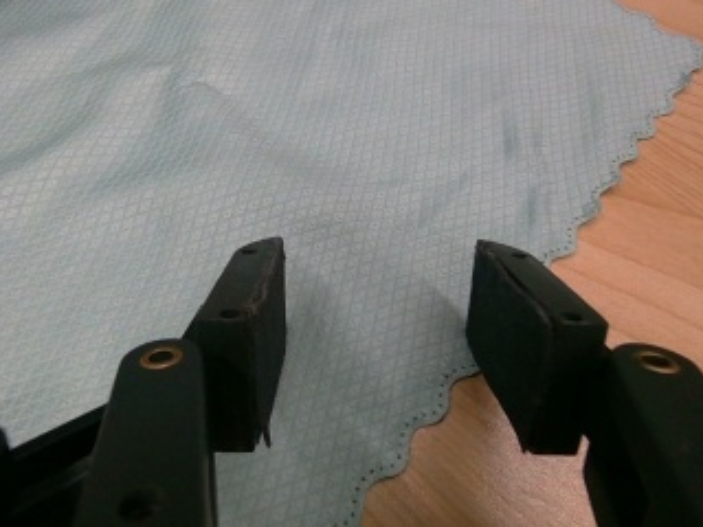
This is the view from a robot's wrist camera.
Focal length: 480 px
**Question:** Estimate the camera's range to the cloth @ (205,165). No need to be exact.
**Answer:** I'd say 13 cm.

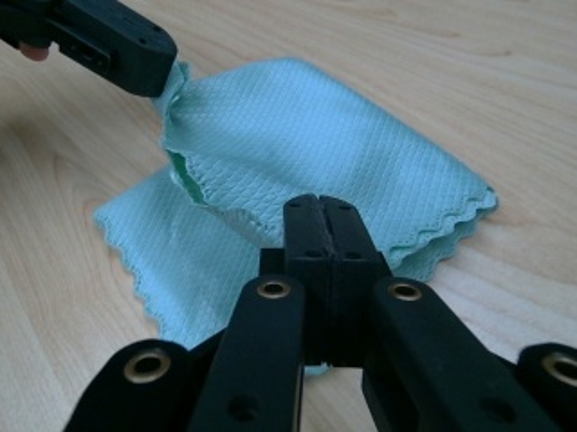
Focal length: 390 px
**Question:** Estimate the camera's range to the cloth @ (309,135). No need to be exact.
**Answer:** I'd say 15 cm.

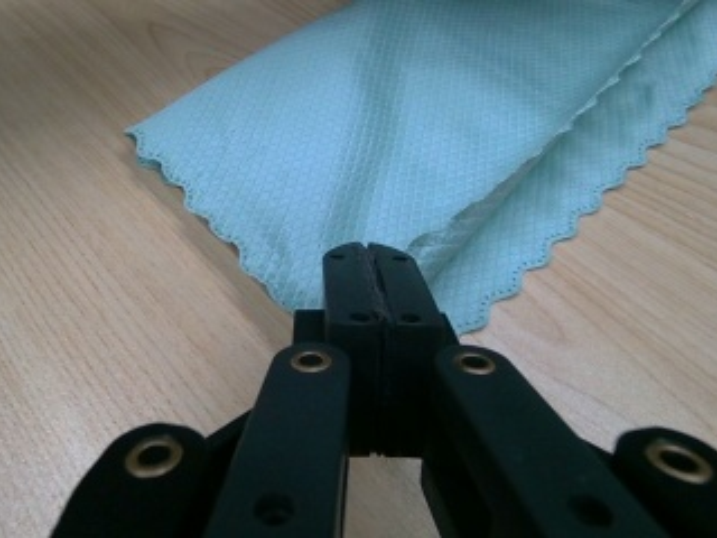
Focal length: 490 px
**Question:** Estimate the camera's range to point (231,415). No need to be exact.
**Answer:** I'd say 11 cm.

